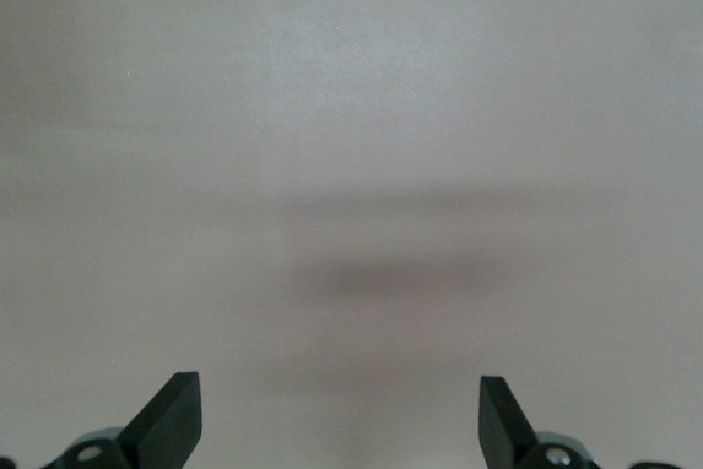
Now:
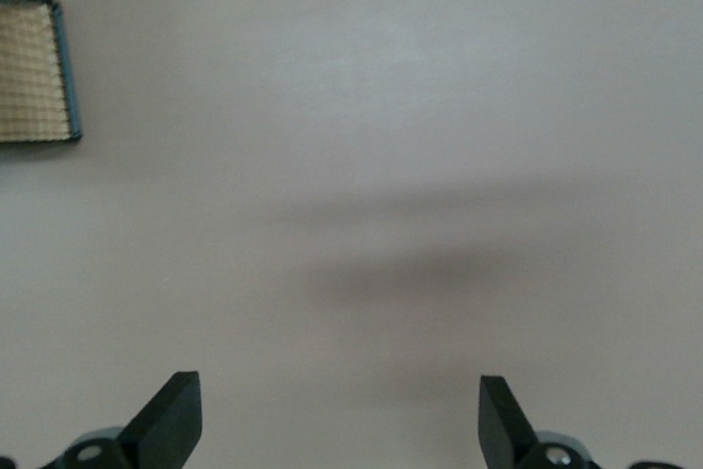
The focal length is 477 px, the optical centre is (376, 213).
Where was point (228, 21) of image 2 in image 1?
[131, 7]
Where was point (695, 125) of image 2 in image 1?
[587, 146]
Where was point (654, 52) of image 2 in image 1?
[551, 71]
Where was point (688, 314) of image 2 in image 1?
[574, 328]
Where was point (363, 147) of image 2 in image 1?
[264, 145]
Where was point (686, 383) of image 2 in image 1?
[569, 393]
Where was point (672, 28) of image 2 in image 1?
[569, 50]
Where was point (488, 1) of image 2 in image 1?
[393, 9]
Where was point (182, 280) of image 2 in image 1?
[74, 267]
